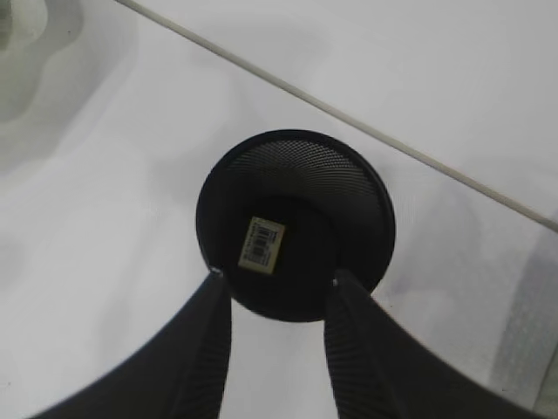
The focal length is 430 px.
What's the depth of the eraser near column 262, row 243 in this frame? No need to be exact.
0.26 m.

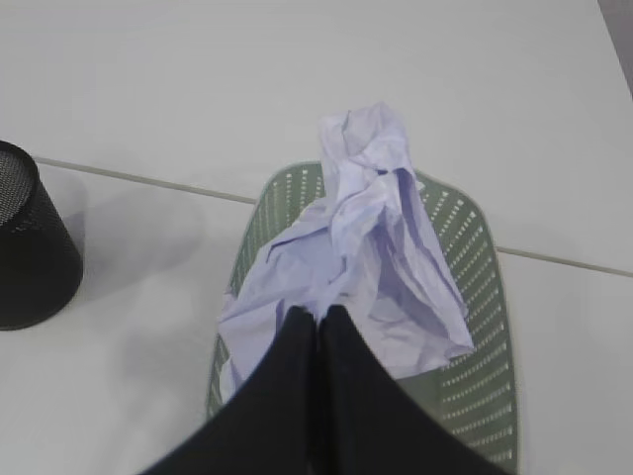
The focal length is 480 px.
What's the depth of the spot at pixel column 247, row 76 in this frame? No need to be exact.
0.51 m.

